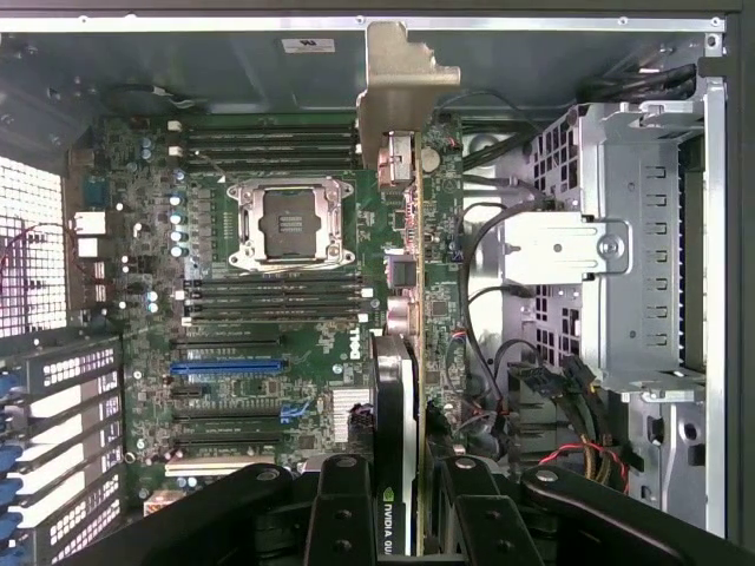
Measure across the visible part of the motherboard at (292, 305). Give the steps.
True size ~ 28.6 cm
Edge pixels: (109, 311), (457, 300)
Size in the image = sqrt((457 - 109)**2 + (311 - 300)**2) = 348 px
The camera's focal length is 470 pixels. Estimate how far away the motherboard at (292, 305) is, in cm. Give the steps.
Depth = focal length * true size / size in the image = 470 * 28.6 / 348 = 38.6 cm
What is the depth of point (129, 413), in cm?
38.3
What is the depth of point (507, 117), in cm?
39.3
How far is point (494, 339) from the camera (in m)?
0.405
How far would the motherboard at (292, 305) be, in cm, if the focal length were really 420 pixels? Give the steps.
Depth = focal length * true size / size in the image = 420 * 28.6 / 348 = 34.5 cm
